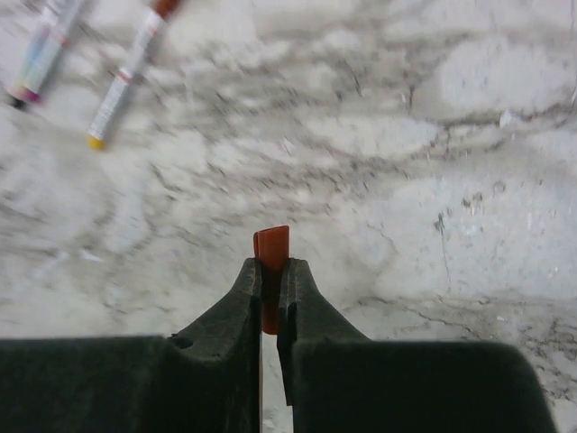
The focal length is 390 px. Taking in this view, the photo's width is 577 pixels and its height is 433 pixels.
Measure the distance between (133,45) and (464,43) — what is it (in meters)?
0.216

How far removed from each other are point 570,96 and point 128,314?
0.290 m

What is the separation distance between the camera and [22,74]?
0.299 m

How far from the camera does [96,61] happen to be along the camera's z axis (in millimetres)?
282

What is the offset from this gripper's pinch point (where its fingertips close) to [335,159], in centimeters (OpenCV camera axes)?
(3.2, -5.3, 8.1)

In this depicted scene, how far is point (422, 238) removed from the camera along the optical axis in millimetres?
213

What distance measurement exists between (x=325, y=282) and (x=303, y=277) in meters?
0.108

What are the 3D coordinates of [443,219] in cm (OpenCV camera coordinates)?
(8.4, 0.2, 21.1)

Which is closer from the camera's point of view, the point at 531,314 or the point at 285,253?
the point at 285,253

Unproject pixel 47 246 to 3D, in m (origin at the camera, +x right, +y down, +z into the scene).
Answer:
(-0.173, 0.022, 0.282)

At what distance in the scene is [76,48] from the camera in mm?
288

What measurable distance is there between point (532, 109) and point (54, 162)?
1.020ft

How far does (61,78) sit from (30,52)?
1.56 inches

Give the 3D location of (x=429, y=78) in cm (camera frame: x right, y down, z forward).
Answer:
(8.0, -7.8, 21.9)

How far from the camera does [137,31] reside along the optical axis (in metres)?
0.275

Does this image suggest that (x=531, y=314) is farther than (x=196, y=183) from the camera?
No

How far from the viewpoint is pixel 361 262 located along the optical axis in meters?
0.221

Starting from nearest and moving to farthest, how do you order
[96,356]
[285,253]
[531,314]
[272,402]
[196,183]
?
[96,356]
[272,402]
[285,253]
[531,314]
[196,183]

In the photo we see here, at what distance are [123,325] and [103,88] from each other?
165 millimetres

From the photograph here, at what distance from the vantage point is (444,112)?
0.706ft

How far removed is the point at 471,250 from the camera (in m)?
0.206

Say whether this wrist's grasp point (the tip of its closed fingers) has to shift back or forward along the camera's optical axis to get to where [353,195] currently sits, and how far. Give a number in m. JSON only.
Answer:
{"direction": "forward", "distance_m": 0.076}

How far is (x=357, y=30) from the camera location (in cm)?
23.2

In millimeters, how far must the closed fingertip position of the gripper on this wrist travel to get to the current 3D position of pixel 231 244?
100

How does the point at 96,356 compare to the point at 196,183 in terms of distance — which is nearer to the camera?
the point at 96,356

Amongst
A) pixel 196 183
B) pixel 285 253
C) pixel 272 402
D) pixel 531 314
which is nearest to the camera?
pixel 272 402

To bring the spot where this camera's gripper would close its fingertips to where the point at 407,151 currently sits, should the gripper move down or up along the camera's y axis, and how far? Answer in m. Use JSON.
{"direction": "up", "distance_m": 0.056}
